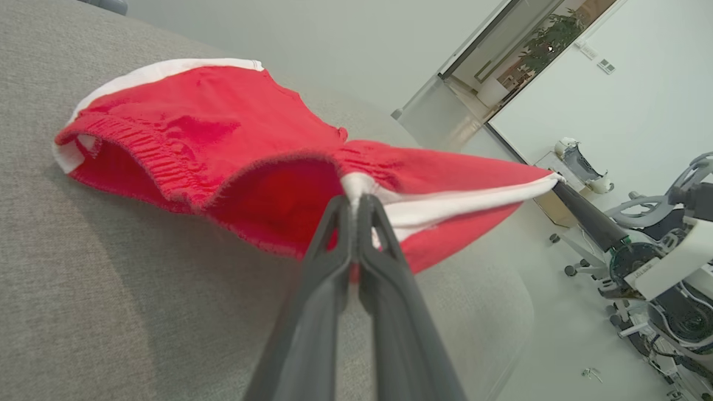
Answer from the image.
**In this picture, how far from the camera is the spot at (626, 126)? Reply in plain English.**
The z-distance from the camera to the spot at (626, 126) is 3.33 m.

**How far does the camera sit from the spot at (564, 163)? Reply in plain English.**
The distance from the camera to the spot at (564, 163) is 3.51 m.

**Give the depth of the spot at (42, 243) relative to the camera. Reply in plain English.**
The spot at (42, 243) is at a depth of 0.16 m.

**farther from camera: the spot at (596, 86) than the spot at (49, 214)?**
yep

